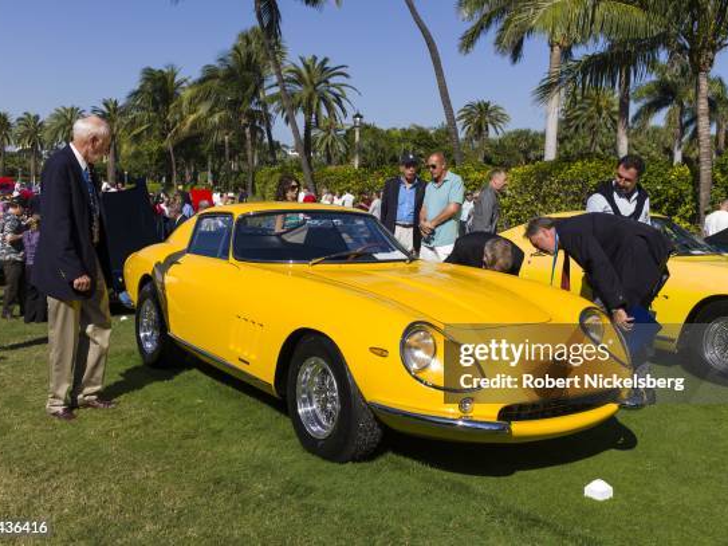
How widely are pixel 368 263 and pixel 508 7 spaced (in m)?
19.3

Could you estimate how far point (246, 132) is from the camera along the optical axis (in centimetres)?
4207

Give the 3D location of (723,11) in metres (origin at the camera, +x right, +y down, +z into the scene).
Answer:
(6.04, -4.39, 11.26)

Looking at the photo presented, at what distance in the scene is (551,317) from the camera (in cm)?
381

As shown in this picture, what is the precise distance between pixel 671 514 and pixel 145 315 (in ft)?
14.9

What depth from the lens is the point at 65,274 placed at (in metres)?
4.47

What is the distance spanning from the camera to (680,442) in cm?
429

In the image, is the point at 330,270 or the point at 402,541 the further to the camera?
the point at 330,270

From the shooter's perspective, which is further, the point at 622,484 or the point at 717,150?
the point at 717,150

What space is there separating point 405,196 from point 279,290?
3101 millimetres

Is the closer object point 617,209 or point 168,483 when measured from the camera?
point 168,483

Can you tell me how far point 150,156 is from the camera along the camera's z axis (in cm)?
6839

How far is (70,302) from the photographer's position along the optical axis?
4.66m

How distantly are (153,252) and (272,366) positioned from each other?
2476 mm

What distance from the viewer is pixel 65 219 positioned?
14.7ft

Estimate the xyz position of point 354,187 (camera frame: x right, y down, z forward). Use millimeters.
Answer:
(-332, -3056, 23988)

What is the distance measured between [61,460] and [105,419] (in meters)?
0.77

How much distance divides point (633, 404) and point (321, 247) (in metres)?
2.55

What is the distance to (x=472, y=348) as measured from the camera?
341 centimetres

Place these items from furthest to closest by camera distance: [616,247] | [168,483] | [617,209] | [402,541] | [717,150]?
[717,150] > [617,209] > [616,247] > [168,483] > [402,541]

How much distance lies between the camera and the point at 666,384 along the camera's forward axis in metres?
5.54

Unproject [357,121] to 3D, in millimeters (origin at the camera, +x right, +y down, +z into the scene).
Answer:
(-278, -6323, 28113)

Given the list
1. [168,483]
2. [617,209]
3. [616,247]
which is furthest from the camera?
[617,209]
